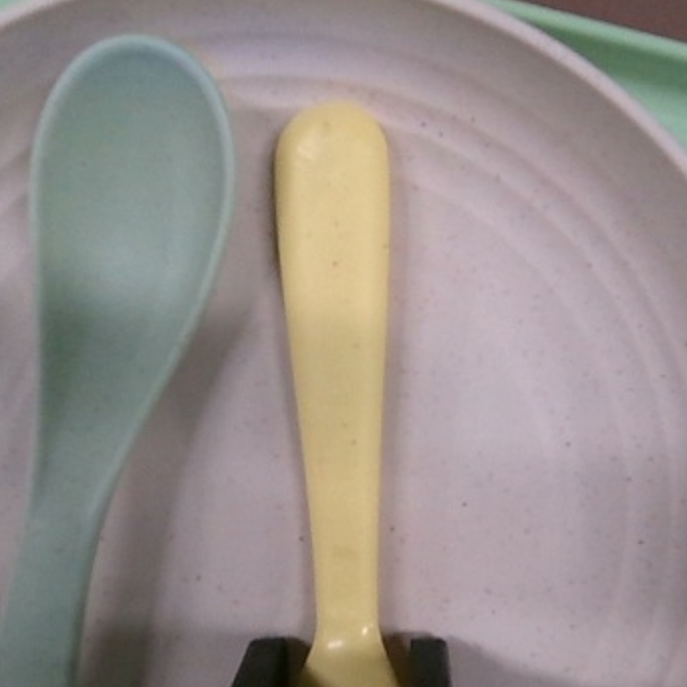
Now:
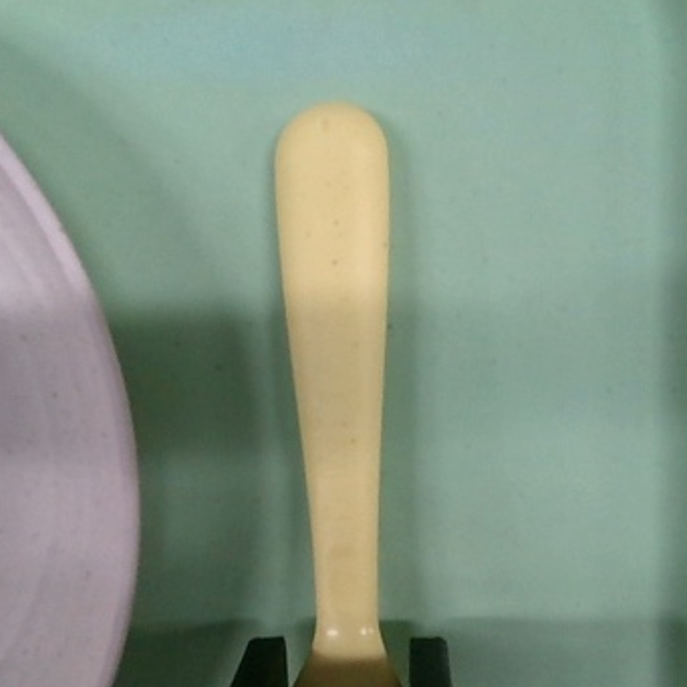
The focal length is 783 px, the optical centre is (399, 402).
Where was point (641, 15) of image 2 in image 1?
out of view
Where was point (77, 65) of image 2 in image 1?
out of view
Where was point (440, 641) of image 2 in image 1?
on the gripper
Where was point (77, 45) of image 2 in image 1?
out of view
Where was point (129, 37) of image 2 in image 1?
out of view
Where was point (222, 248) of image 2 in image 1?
out of view
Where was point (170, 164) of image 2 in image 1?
out of view
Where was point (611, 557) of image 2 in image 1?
out of view
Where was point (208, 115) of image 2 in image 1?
out of view
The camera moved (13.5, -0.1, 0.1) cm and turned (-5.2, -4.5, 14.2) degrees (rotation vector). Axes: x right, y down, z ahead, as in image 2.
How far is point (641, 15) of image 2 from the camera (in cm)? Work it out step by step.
Match in image 1: out of view, so can't triangulate
Depth by eye ~ 14.4 cm
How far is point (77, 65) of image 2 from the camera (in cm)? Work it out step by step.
Match in image 1: out of view, so can't triangulate
Depth by eye ~ 14.9 cm
